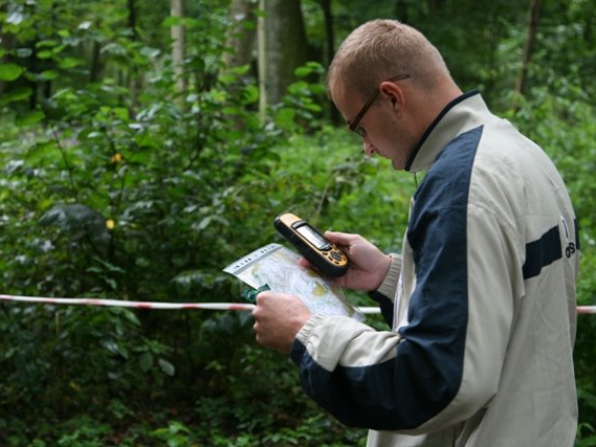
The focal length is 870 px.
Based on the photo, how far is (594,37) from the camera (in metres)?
24.1

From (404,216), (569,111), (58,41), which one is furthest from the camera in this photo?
(569,111)

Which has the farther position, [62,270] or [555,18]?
[555,18]

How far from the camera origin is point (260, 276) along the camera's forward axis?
2148 millimetres

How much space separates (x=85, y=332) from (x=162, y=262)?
977 mm

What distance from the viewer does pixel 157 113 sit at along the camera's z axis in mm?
5962

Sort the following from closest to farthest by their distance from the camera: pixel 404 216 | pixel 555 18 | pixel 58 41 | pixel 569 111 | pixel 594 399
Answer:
pixel 594 399 < pixel 58 41 < pixel 404 216 < pixel 569 111 < pixel 555 18

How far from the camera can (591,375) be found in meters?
5.35

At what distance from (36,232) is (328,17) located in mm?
20163

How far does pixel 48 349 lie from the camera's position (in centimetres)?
549

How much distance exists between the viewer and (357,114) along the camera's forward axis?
6.54 ft

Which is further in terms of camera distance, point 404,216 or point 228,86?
point 404,216

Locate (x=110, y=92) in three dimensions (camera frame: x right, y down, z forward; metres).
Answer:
(-1.36, -0.95, 6.34)

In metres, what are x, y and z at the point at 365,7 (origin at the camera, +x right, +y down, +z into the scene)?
(1.89, -6.07, 24.62)

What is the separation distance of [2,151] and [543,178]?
5632mm

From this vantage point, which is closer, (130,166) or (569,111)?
(130,166)

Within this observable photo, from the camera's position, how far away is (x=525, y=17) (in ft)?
85.2

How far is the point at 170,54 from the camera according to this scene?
6.96m

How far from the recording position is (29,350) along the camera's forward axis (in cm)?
534

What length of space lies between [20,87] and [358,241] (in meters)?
3.67

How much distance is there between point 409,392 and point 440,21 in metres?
23.3

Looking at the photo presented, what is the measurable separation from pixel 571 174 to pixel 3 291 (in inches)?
246

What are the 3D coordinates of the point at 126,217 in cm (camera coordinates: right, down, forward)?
(-118, -4, 599)
